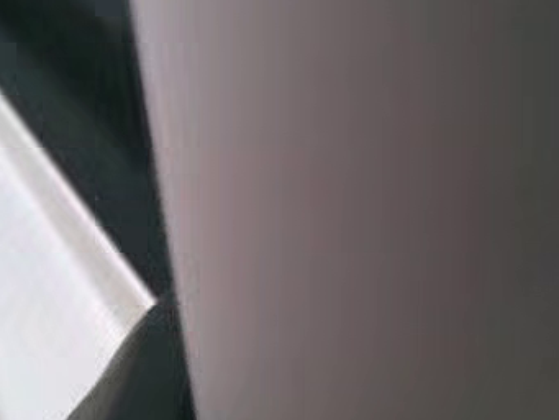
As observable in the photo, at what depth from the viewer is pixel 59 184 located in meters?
0.22

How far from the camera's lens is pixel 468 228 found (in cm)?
4.6

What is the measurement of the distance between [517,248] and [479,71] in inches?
0.52

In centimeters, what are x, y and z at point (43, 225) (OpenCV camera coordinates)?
(-7.2, 0.5, 20.6)

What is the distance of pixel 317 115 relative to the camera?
1.76 inches

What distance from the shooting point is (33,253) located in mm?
196

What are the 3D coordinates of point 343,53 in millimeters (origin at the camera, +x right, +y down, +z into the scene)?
(4, -10, 42)

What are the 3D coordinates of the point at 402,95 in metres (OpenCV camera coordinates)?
(0.008, -0.007, 0.043)

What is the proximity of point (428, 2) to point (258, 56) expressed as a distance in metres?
0.01

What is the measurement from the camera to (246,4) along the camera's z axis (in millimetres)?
44

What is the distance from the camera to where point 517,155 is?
0.141ft

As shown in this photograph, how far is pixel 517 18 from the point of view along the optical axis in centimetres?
3.9

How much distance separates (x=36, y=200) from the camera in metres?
0.22

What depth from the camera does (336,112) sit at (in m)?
0.04
